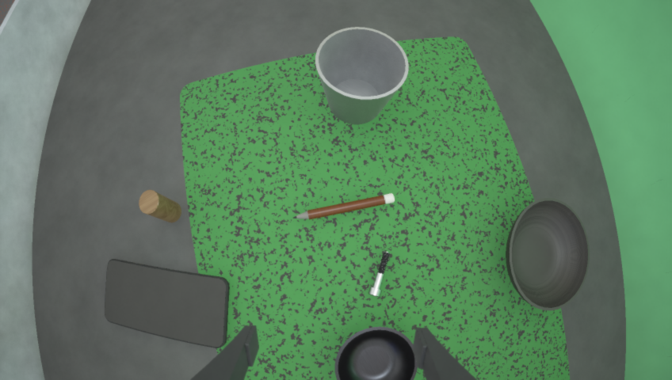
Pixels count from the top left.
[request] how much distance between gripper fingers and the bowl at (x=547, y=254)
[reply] Approximately 0.310 m
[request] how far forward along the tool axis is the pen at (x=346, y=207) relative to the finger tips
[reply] Approximately 0.187 m
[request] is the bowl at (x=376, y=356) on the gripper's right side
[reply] Yes
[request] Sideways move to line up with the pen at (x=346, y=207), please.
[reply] Right: 0.009 m
